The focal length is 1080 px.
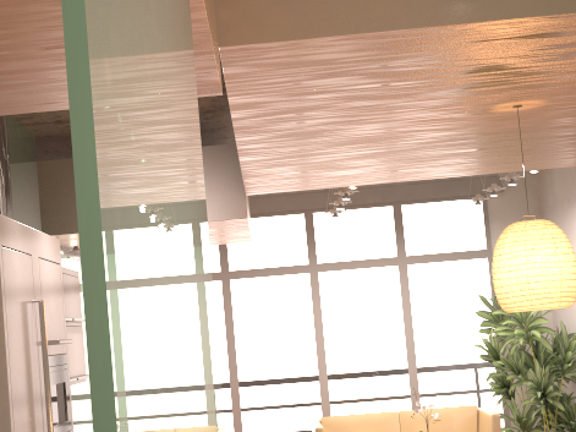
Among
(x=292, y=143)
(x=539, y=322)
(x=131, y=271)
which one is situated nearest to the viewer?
(x=131, y=271)

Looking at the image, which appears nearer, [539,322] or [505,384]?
[539,322]

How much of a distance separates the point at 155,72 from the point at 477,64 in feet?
11.7

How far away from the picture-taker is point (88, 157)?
0.65m

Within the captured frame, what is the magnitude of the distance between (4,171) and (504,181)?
26.0 ft

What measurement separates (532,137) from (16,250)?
11.8 feet

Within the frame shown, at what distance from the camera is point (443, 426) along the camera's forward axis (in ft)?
36.3

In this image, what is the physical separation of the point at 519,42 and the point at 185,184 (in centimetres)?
306

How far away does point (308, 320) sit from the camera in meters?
12.4

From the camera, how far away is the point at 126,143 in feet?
2.66

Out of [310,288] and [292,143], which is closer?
[292,143]

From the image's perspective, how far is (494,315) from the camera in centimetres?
1186

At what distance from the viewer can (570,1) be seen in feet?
12.9

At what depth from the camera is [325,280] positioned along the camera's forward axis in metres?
12.5

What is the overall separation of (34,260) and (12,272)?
1.36ft

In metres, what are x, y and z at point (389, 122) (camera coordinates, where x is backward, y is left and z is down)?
(-5.69, -0.52, -0.48)

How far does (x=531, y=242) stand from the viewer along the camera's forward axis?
5316 mm

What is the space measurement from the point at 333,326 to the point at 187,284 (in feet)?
36.7

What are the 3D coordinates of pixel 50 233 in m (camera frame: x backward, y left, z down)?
(-8.06, 1.79, 0.13)

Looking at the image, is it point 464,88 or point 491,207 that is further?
point 491,207

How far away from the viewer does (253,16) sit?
389 cm

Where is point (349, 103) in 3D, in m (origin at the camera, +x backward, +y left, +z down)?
(-5.09, -0.28, -0.52)

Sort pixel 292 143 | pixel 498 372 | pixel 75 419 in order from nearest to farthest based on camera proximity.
pixel 292 143 < pixel 75 419 < pixel 498 372
